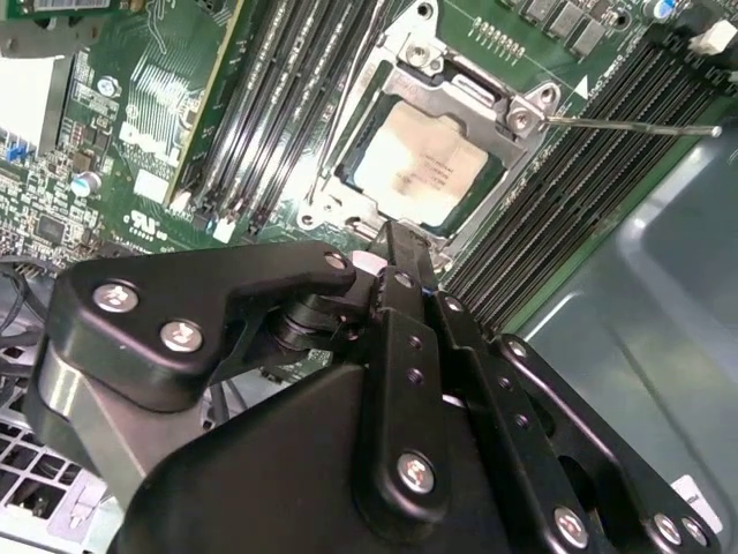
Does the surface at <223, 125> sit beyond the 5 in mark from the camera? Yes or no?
yes
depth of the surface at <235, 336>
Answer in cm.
9.5 cm
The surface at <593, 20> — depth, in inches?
6.1 in
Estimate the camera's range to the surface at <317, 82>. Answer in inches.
6.8 in
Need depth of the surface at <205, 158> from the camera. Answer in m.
0.186 m
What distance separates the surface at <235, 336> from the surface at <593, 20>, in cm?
15.8 cm
